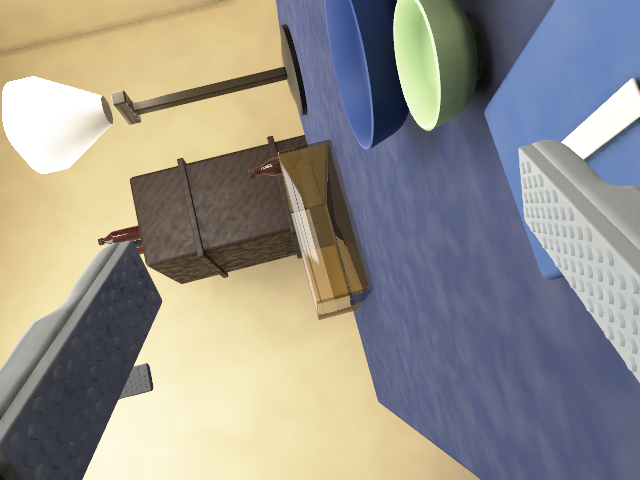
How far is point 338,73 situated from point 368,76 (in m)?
0.150

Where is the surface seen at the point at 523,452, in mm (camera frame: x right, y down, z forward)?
(163, 171, 429)

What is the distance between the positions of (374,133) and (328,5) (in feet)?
0.497

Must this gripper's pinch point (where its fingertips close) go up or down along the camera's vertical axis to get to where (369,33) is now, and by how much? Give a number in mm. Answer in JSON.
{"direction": "up", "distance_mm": 148}

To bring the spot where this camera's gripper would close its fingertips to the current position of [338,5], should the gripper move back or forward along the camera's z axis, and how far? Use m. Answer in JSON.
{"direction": "forward", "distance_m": 0.351}

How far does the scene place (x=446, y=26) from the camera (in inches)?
11.53

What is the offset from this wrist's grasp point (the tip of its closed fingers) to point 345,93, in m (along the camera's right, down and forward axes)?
(0.024, -0.145, 0.392)

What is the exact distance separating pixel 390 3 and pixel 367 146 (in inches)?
4.69

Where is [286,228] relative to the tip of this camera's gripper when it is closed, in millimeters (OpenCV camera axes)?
(-154, -50, 2276)

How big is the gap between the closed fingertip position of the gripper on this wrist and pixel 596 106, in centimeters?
12.0

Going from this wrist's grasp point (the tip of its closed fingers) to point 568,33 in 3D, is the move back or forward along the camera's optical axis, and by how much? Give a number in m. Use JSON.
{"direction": "forward", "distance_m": 0.054}

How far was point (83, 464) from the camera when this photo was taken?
106 mm

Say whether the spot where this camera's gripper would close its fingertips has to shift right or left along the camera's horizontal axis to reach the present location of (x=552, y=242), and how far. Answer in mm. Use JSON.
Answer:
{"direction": "right", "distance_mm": 52}

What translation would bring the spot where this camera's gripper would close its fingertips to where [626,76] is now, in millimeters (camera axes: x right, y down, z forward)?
(99, -51, 29)

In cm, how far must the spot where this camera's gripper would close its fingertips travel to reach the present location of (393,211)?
55.8

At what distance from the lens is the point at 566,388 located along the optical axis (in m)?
0.321

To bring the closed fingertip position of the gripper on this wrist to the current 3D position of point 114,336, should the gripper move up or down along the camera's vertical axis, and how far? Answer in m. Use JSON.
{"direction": "down", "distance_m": 0.026}

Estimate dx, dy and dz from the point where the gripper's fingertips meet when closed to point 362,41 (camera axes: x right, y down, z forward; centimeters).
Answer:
(2.9, -14.2, 24.2)

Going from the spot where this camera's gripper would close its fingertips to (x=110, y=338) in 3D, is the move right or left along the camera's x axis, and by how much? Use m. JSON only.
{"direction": "left", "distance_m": 0.051}

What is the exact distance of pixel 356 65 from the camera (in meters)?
0.532
